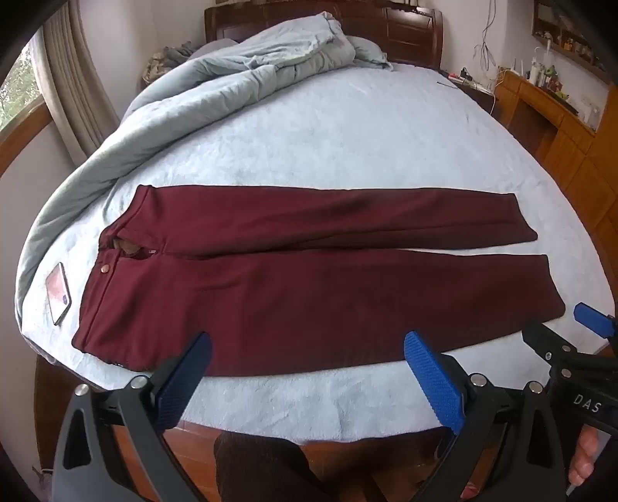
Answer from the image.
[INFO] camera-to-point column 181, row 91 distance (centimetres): 69.4
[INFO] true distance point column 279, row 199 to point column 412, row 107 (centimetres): 69.8
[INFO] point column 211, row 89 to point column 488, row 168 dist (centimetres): 92.5
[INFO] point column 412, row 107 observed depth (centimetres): 66.5
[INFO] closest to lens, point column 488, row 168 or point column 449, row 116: point column 488, row 168
